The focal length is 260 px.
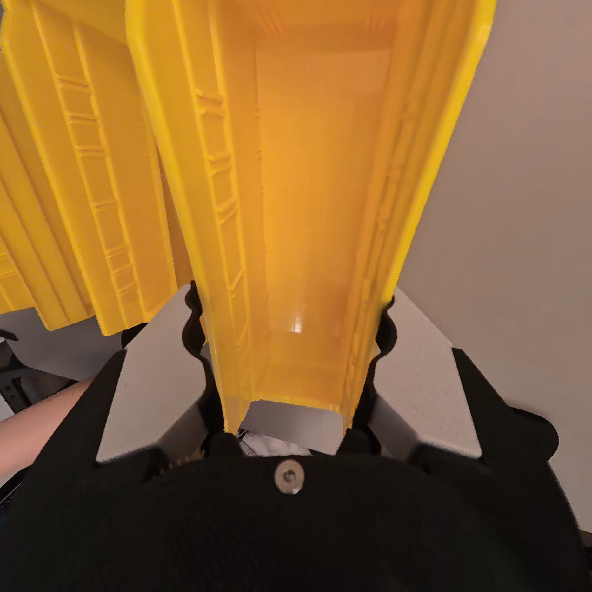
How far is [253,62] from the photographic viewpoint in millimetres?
152

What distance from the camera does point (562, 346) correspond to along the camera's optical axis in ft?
0.896

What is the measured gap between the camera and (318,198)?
0.194 m

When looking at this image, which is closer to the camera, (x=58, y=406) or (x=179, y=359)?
(x=179, y=359)

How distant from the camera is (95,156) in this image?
23.0 cm

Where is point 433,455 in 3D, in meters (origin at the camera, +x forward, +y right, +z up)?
(0.057, 0.031, -0.036)

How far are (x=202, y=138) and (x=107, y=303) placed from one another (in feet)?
0.787

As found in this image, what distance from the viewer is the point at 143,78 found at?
86 millimetres

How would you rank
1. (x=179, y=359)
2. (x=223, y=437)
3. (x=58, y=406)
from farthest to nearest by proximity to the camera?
(x=58, y=406), (x=179, y=359), (x=223, y=437)

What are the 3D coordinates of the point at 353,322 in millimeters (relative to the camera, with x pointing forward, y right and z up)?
(190, 43, -20)

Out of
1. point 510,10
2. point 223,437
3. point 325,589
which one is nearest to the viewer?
point 325,589

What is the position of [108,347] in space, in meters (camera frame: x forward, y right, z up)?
(0.463, -0.342, -0.094)

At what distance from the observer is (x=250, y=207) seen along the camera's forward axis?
0.566 feet

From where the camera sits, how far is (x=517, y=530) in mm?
46

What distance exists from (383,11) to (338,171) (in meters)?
0.076

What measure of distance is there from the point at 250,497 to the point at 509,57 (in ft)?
0.980

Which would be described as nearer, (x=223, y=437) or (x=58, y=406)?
(x=223, y=437)

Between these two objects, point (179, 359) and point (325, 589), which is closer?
point (325, 589)

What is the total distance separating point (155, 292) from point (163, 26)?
0.968 feet

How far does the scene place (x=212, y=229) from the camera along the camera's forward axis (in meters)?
0.130

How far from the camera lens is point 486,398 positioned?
0.069 meters

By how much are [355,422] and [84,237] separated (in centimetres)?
28.1

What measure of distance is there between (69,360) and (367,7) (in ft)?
2.240
